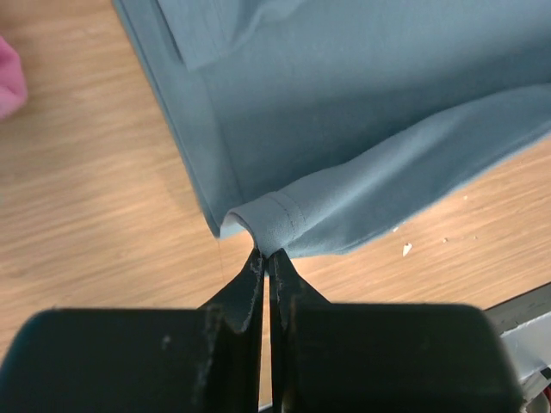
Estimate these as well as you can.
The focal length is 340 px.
- The spot at (329, 69) and the spot at (525, 70): which of them is farther from the lens?
- The spot at (525, 70)
- Which one is closer up, the spot at (365, 193) or the spot at (496, 243)?
- The spot at (365, 193)
- What's the depth of the spot at (510, 140) in this frame, in m?
- Approximately 0.233 metres
- Tell me the distance between the camera and the spot at (14, 323). [m]
- Approximately 0.228 metres
- What is the Euclidean distance between the spot at (159, 200) and the spot at (329, 69), in m?
- Approximately 0.126 metres
- distance from camera to the spot at (159, 200), in m?
- Approximately 0.207 metres
